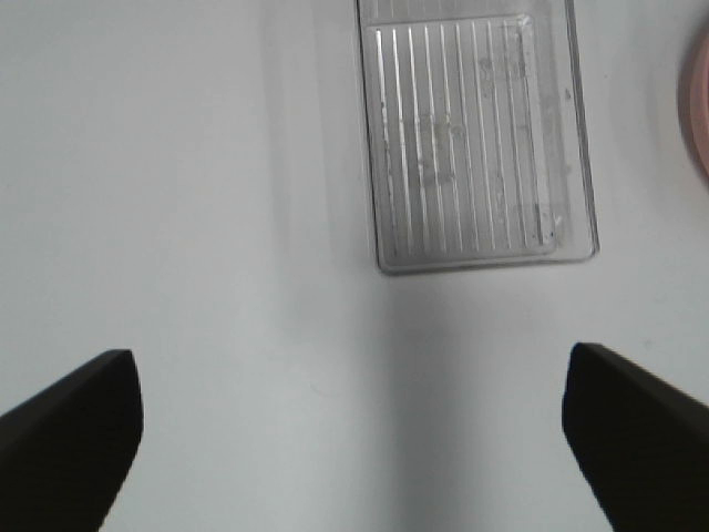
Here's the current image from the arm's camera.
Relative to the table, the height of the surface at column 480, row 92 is 0.000 meters.
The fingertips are 0.249 meters off the table.
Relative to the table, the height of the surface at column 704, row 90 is 0.025 meters.
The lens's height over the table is 0.372 meters.
